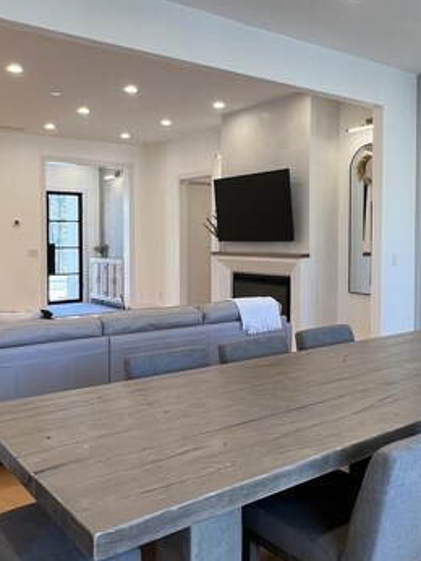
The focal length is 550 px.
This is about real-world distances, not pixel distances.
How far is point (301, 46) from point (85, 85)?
2.33m

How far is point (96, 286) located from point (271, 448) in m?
9.55

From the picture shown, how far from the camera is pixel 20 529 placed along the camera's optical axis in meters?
1.59

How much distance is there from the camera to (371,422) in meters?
1.67

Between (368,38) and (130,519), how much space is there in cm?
413

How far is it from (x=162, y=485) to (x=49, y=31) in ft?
9.17

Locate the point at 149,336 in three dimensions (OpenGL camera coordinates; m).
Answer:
(-0.41, -0.37, -3.77)

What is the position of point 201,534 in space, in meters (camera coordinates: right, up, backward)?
(-0.02, -0.65, -1.46)

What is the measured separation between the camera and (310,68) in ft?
14.5

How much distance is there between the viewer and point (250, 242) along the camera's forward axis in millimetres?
6482

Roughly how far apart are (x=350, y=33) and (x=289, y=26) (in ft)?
1.63

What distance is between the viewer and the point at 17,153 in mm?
8069

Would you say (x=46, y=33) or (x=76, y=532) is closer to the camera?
(x=76, y=532)

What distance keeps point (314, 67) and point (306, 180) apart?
4.98ft

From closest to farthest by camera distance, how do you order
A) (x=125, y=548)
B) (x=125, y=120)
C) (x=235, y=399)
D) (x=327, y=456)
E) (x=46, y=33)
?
(x=125, y=548) < (x=327, y=456) < (x=235, y=399) < (x=46, y=33) < (x=125, y=120)

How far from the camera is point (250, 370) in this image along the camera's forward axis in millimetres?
2341

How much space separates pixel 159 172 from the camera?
8957mm

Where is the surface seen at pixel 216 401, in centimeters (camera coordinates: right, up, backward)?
(2, -40, -189)

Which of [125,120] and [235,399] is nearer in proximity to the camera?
[235,399]

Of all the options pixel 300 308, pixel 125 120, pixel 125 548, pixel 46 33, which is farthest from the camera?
pixel 125 120

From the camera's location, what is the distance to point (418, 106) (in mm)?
5236

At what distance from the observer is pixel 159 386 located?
2.08 meters

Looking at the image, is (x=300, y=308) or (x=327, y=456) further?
(x=300, y=308)
